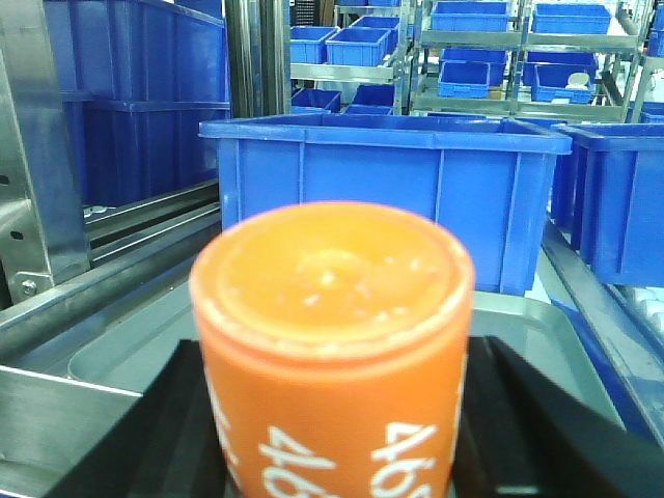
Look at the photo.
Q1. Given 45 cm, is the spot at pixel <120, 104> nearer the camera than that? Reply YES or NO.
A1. NO

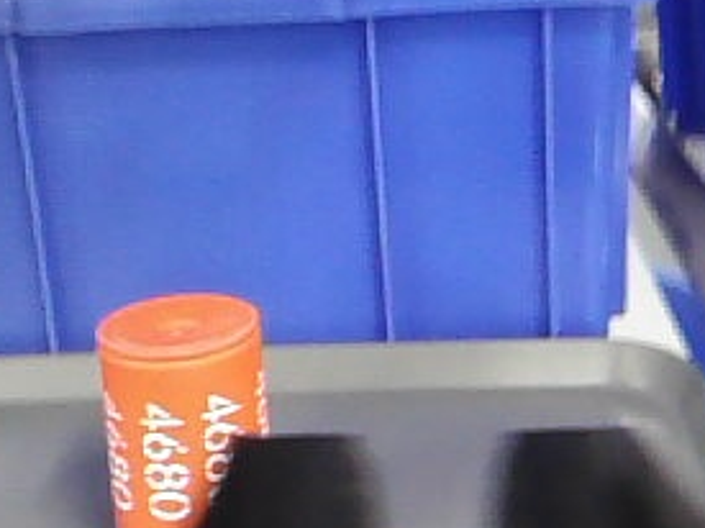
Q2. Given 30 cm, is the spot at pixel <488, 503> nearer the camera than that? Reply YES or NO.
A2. NO

